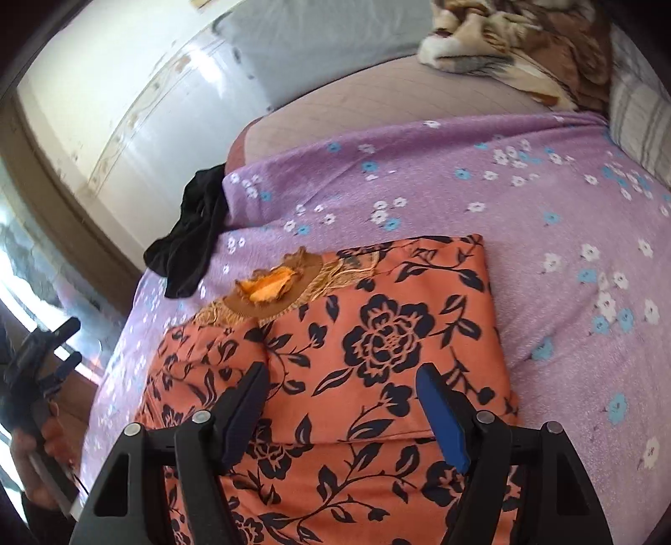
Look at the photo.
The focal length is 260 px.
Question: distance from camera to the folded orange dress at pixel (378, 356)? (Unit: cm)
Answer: Approximately 19.2 cm.

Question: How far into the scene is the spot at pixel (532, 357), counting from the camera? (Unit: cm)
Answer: Approximately 14.8 cm.

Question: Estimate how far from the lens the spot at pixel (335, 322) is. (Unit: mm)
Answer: Approximately 232 mm.

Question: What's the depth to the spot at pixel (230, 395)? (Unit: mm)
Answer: Approximately 82 mm.

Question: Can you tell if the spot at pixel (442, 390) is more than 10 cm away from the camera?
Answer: No.

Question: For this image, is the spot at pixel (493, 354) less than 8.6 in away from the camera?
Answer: Yes.

